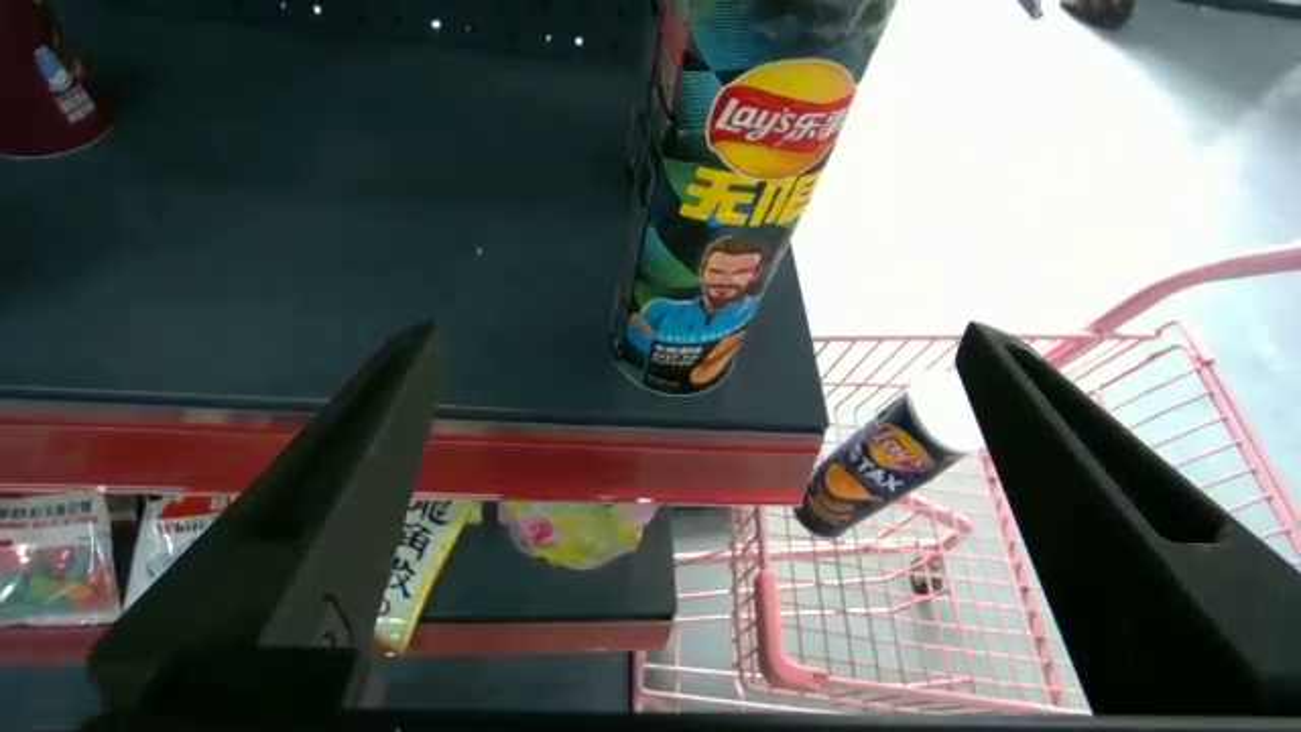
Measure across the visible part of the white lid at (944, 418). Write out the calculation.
True size ~ 6.1 cm
Edge pixels: (927, 372), (957, 450)
Apparent size = sqrt((957 - 927)**2 + (450 - 372)**2) = 84 px
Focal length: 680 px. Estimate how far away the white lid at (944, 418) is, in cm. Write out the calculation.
Depth = focal length * true size / apparent size = 680 * 6.1 / 84 = 49.4 cm
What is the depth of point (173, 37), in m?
0.44
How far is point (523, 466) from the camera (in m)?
0.32
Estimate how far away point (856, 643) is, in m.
1.18
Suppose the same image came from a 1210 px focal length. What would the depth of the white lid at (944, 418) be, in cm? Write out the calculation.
Depth = focal length * true size / apparent size = 1210 * 6.1 / 84 = 87.9 cm
